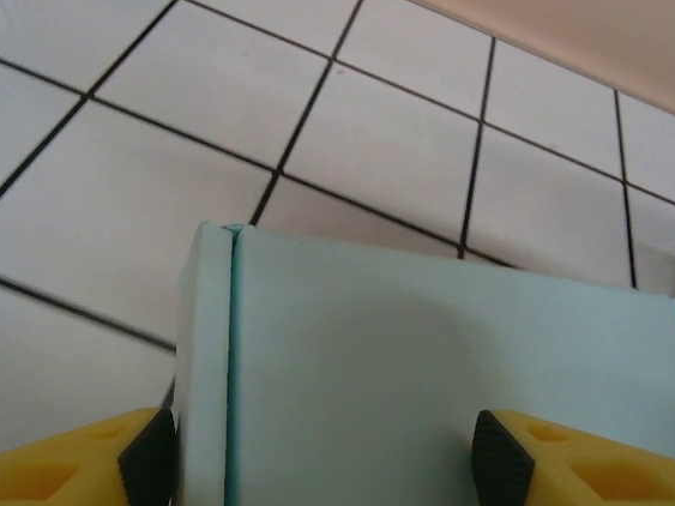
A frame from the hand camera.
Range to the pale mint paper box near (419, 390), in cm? Around 9.6 cm
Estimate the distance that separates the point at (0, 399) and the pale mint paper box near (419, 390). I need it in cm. Around 14.2 cm
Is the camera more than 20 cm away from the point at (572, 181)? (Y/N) Y
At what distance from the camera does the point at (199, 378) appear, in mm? Around 78 mm
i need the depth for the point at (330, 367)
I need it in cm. Around 9.0 cm
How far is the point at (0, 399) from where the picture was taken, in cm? Around 15.2 cm
